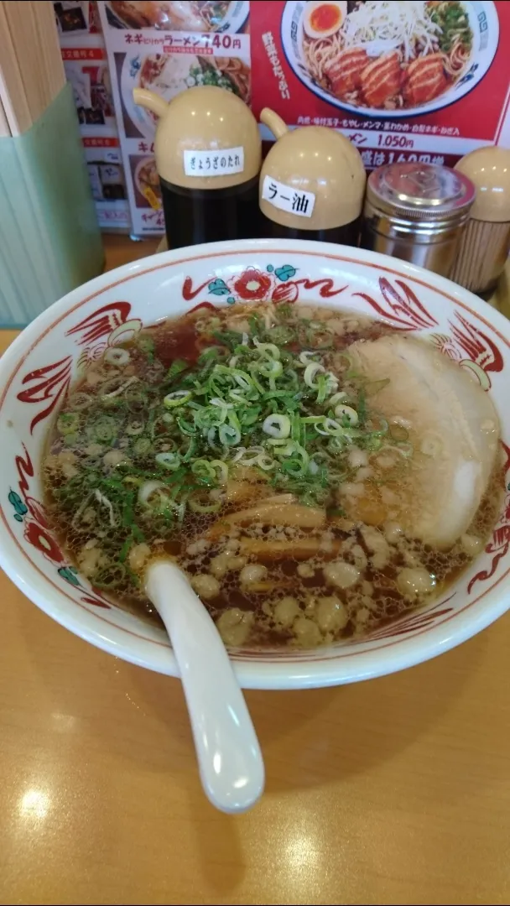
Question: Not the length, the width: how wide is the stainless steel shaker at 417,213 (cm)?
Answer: 6.1cm

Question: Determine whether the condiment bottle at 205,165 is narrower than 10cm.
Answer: yes

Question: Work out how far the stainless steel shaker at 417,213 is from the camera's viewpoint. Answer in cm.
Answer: 43.9cm

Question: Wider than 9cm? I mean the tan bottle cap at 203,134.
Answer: no

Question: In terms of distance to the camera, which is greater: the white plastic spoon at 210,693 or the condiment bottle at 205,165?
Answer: the condiment bottle

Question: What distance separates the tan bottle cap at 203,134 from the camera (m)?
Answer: 0.447m

